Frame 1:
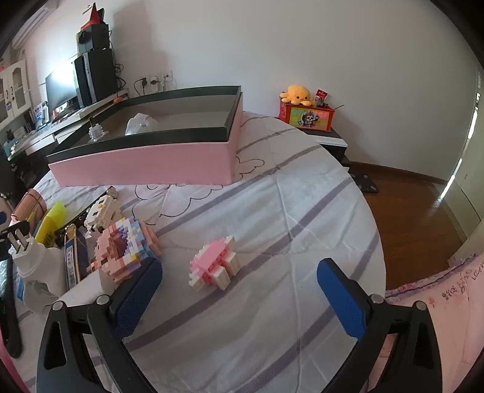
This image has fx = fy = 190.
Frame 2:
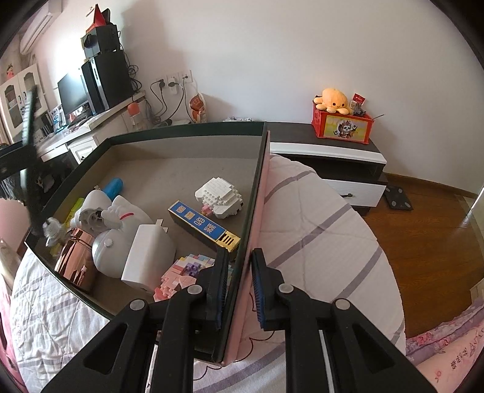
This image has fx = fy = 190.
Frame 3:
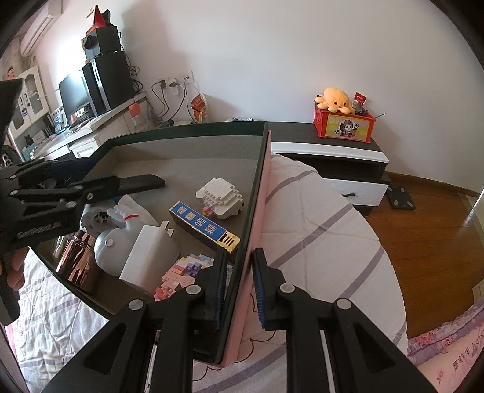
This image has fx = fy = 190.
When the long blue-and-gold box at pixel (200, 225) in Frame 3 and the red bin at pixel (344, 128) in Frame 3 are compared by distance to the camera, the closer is the long blue-and-gold box.
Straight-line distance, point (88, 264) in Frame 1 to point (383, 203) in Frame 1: 1.636 meters.
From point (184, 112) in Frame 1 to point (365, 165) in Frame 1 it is 1.668 meters.
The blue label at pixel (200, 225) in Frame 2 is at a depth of 0.152 meters.
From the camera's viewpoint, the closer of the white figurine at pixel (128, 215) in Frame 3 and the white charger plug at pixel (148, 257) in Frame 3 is the white charger plug.
